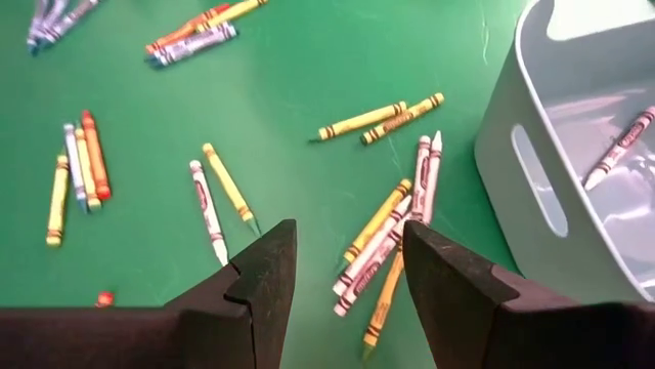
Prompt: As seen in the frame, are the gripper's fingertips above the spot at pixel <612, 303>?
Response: yes

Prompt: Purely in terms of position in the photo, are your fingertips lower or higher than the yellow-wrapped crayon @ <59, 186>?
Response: lower

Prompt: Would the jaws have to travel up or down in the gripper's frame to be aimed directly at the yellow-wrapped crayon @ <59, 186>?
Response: down

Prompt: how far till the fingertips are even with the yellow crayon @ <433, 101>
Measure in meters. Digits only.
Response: 0.194

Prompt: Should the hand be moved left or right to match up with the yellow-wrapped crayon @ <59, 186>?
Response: left

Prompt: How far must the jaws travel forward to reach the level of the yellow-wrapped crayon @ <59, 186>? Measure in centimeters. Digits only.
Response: 16.6

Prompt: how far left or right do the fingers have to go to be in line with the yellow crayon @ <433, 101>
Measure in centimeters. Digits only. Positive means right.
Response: 8.0

